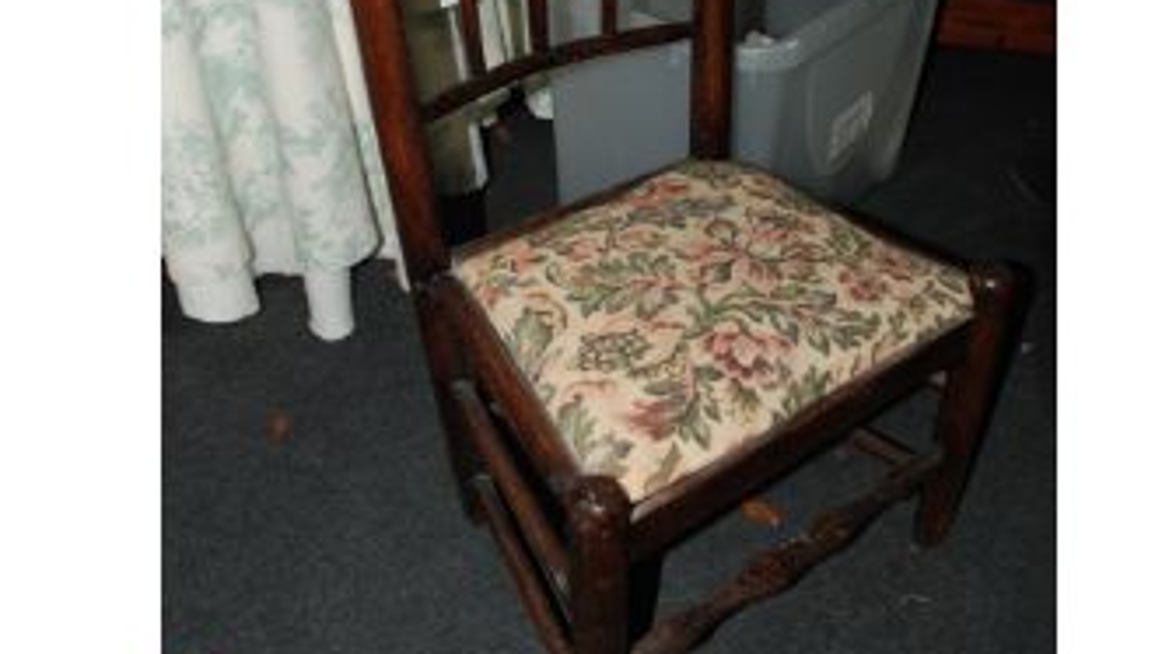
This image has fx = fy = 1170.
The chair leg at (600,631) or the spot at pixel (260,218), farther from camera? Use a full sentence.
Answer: For the chair leg at (600,631) versus the spot at pixel (260,218), the deeper object is the spot at pixel (260,218).
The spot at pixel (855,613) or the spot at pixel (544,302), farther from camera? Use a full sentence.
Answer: For the spot at pixel (855,613) versus the spot at pixel (544,302), the deeper object is the spot at pixel (855,613).
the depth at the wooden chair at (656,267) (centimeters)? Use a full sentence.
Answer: Measured from the camera, the wooden chair at (656,267) is 105.0 centimeters away.
